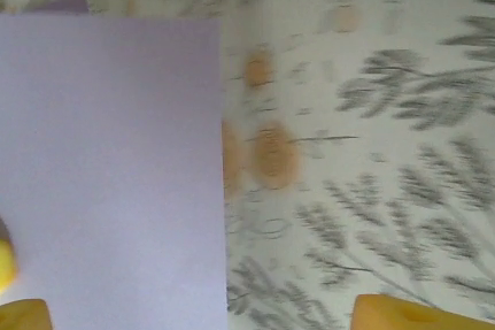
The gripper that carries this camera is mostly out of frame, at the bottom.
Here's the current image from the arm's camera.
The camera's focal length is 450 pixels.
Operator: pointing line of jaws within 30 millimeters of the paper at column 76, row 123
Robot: Nope
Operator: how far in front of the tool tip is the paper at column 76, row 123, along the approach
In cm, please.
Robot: Approx. 6.8 centimeters.
